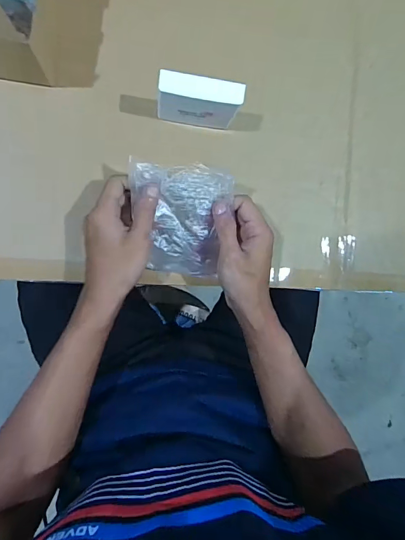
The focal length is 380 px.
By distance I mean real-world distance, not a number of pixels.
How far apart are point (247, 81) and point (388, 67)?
226 millimetres

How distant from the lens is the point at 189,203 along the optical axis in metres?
0.408

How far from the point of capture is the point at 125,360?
1.609ft

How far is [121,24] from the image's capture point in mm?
448

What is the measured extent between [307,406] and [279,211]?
9.36 inches

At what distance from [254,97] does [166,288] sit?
1.739ft

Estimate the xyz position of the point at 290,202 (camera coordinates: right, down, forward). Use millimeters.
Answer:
(113, -87, 495)

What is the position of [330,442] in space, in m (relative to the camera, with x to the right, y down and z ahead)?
(0.143, 0.194, 0.428)

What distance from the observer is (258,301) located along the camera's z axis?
40.4 centimetres

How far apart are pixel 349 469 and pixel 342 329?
996 mm

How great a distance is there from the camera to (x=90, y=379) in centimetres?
40.0

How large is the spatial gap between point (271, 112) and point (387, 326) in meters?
1.129

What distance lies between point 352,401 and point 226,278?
1.181 metres

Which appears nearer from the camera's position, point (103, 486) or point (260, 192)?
point (103, 486)

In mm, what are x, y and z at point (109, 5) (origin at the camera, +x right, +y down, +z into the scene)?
(-108, -306, 442)

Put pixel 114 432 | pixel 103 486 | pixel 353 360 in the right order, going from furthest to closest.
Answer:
pixel 353 360
pixel 114 432
pixel 103 486

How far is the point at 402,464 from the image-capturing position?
144.2 centimetres

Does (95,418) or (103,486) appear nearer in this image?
(103,486)

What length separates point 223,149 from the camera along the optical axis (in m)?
0.477

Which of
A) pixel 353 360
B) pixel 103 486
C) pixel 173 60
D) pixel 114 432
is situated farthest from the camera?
pixel 353 360

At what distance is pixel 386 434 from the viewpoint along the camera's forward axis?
1.428 meters

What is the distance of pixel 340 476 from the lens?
413mm

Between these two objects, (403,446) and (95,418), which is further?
(403,446)
